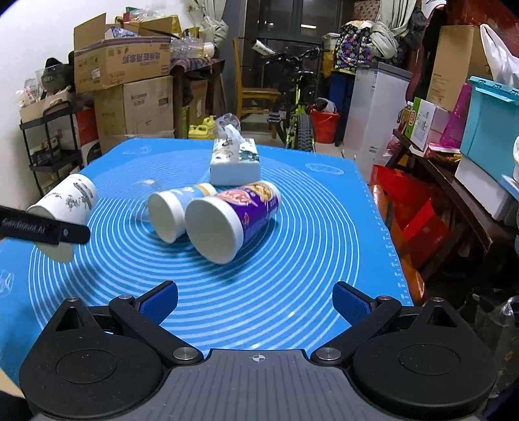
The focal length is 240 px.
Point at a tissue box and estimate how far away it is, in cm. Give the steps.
Location: (226, 171)
Opposite edges: (210, 162), (259, 162)
Size in the image = 259 - 210 = 49 px
Physical size: about 8.6 cm
Distance = focal length * physical size / size in the image = 240 * 8.6 / 49 = 42.1 cm
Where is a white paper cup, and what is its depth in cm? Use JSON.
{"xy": [166, 206], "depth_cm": 27.9}
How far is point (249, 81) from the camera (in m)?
2.540
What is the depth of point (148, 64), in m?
0.903
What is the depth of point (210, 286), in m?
0.264
